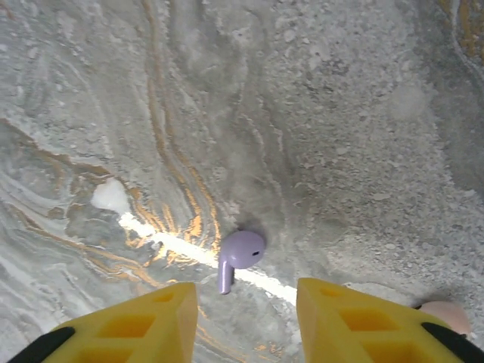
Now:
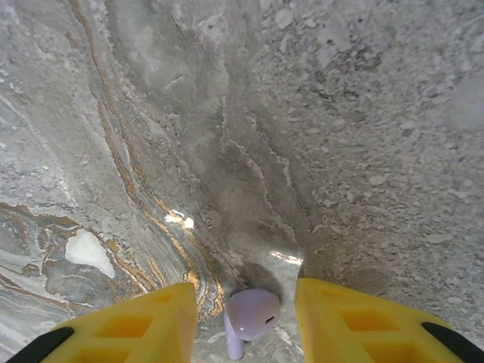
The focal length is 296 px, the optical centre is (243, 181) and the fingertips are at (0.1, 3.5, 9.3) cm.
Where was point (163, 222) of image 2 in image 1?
[181, 175]
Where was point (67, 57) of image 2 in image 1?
[132, 42]
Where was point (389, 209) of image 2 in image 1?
[348, 172]
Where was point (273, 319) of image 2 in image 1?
[258, 255]
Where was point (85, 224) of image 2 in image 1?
[116, 174]
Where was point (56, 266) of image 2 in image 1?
[80, 210]
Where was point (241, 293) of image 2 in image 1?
[234, 235]
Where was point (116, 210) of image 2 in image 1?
[145, 163]
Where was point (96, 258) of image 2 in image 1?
[118, 203]
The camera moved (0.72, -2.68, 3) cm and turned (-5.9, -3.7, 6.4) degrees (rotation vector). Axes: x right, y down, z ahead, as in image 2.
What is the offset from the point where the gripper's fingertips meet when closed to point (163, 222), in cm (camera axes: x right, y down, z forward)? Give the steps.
Same point in image 1: (181, 175)
Lens distortion: small
Corrected for the turn = (181, 175) rotated by (5.9, 3.7, -6.4) degrees = (198, 151)
Disparity in y = 151 − 222 = -71 px
Pixels from centre = 151 − 181 = -30 px
Depth = (focal length × move down − pixels from centre × move ahead) ÷ disparity = (296 × (-2.68) − (-30) × 3) ÷ (-71) = (-793.28 − (-90)) ÷ (-71) = -703.28 ÷ (-71) = 9.9 cm
Right of the camera = (x − centre x) × depth ÷ focal length = (163 − 243) × 9.9 ÷ 296 = -2.7 cm
Down from the camera = (y − centre y) × depth ÷ focal length = (222 − 181) × 9.9 ÷ 296 = 1.4 cm
Offset = (right, down, depth) − fingertips = (-2.7, 1.4, 9.9) − (0.1, 3.5, 9.3) = (-2.8, -2.1, 0.6) cm
Between the fingers? maybe
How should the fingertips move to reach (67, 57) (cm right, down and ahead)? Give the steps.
Same point in image 1: (132, 42)
Lens distortion: small
Corrected for the turn = (132, 42) rotated by (5.9, 3.7, -6.4) degrees = (131, 20)
Disparity in x = 131 − 67 = 64 px
Pixels from centre = 131 − 243 = -112 px
Depth = (focal length × move right − pixels from centre × move ahead) ÷ disparity = (296 × 0.72 − (-112) × 3) ÷ 64 = (213.12 − (-336)) ÷ 64 = 549.12 ÷ 64 = 8.6 cm
Right of the camera = (x − centre x) × depth ÷ focal length = (67 − 243) × 8.6 ÷ 296 = -5.1 cm
Down from the camera = (y − centre y) × depth ÷ focal length = (57 − 181) × 8.6 ÷ 296 = -3.6 cm
Offset = (right, down, depth) − fingertips = (-5.1, -3.6, 8.6) − (0.1, 3.5, 9.3) = (-5.2, -7.1, -0.7) cm
Between the fingers? no
